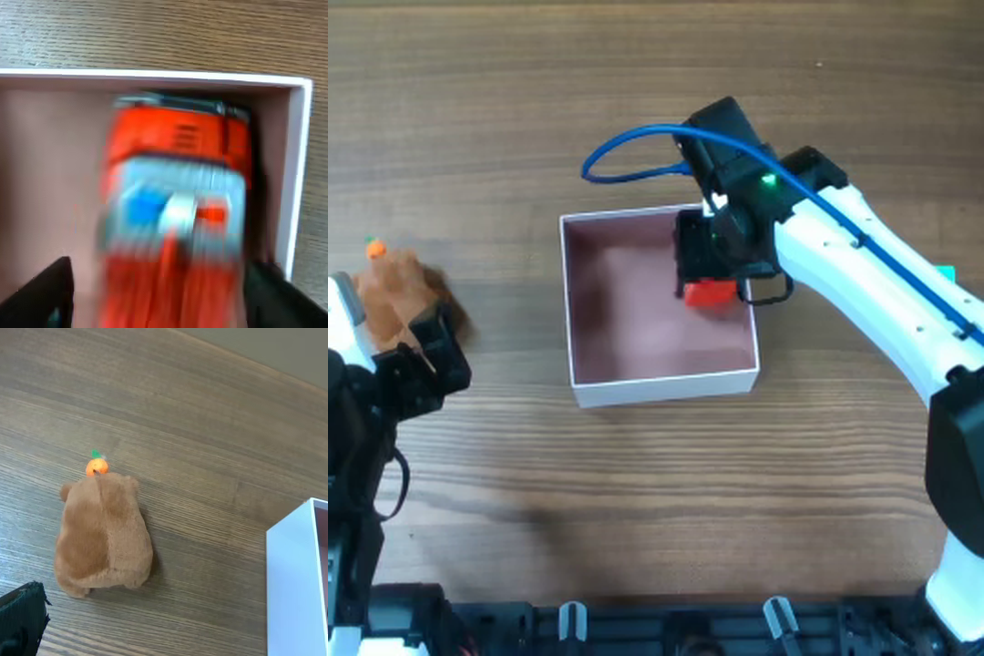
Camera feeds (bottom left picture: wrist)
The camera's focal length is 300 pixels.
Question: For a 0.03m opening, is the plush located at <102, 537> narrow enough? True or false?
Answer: false

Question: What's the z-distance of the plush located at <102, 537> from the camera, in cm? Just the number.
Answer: 21.9

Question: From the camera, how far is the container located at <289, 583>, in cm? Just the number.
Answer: 29.3

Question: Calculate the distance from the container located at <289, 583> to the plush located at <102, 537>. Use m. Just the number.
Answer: 0.188

